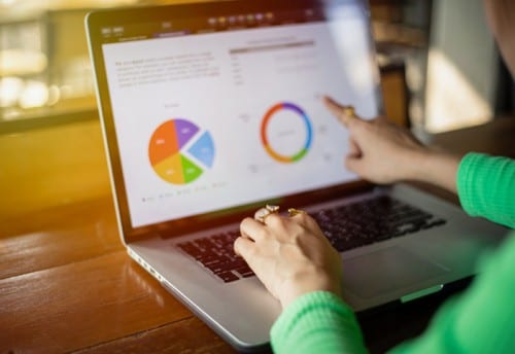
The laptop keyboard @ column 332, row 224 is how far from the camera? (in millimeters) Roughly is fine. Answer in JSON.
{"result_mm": 967}
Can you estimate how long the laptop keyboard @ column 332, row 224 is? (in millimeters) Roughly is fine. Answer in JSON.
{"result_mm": 250}
